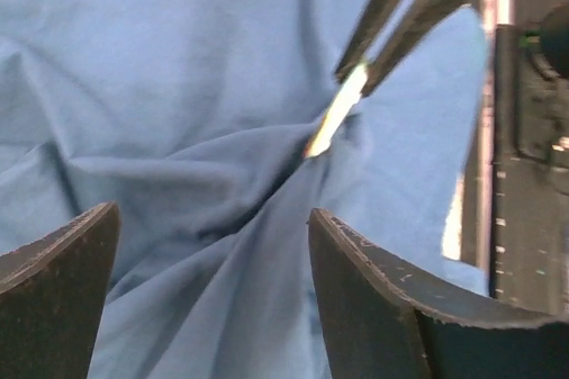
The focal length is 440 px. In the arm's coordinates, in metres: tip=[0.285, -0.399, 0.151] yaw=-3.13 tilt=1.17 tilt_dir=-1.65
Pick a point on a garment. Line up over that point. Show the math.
Garment: at (88, 54)
Spot straight below the gripper: (180, 248)
Gap right in the picture: about -0.066 m
Gap up in the picture: about 0.124 m
Picture right, in the arm's axes = (cos(yaw), sin(yaw)) = (cos(-3.13), sin(-3.13)) = (-1.000, -0.012)
Picture up, in the arm's axes = (-sin(yaw), cos(yaw)) = (0.012, -1.000)
Move = gap right * picture right + gap up * picture up = -0.066 * (-1.000, -0.012) + 0.124 * (0.012, -1.000) = (0.067, -0.123) m
New position = tip + move = (0.285, -0.399) + (0.067, -0.123) = (0.352, -0.522) m
Length of the move = sqrt(0.067^2 + (-0.123)^2) = 0.140 m
Lined up before moving (within 0.02 m)? 0.140 >= 0.02, so no
